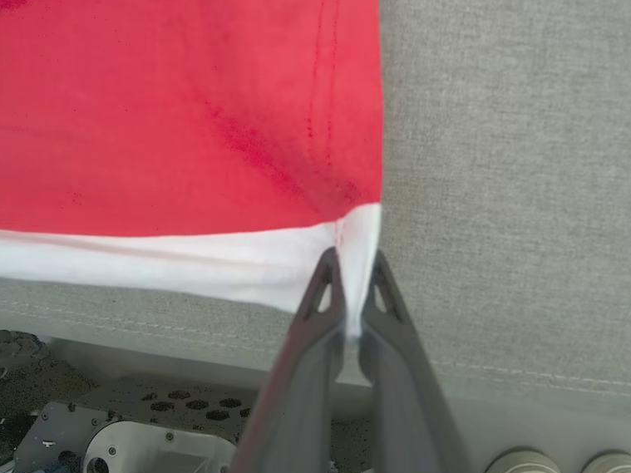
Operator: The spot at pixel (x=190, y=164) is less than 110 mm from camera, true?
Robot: No.
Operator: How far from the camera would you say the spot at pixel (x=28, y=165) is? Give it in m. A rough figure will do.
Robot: 0.17 m.
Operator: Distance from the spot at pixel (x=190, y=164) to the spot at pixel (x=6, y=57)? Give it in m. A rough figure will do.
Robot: 0.10 m.
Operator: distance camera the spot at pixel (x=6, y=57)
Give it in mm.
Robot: 178 mm.
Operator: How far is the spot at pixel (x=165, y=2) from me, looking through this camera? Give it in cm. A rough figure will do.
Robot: 16 cm.
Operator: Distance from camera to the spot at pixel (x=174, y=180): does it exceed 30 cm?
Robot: No.
